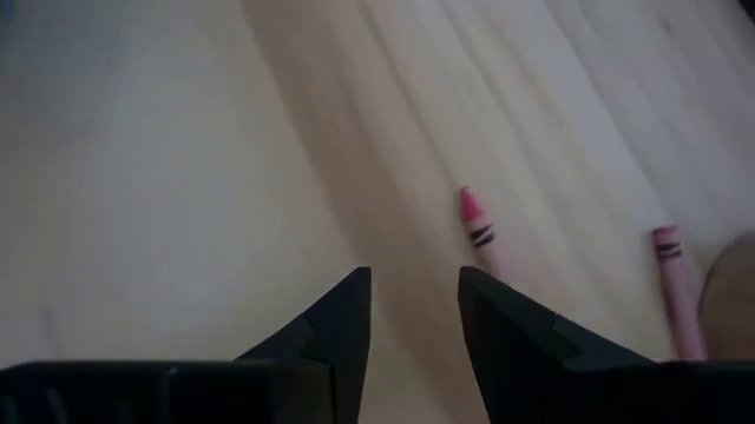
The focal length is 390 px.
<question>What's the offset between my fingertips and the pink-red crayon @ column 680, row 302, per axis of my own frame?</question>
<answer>Right by 12.0 centimetres, then down by 3.9 centimetres, then forward by 4.6 centimetres</answer>
